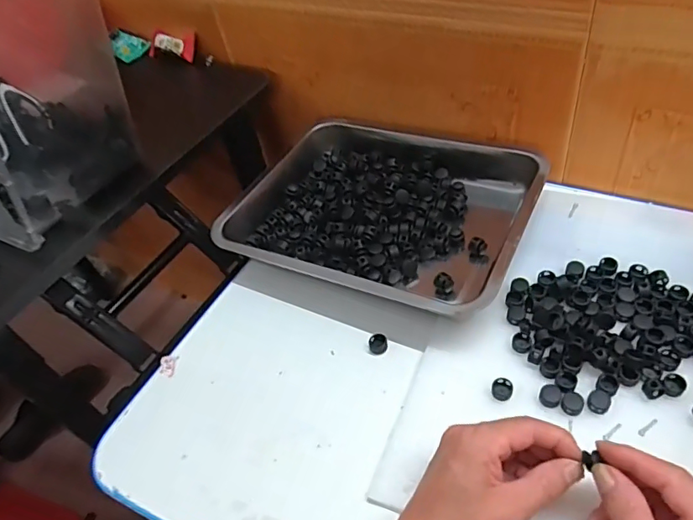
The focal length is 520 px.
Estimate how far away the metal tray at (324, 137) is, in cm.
57.1
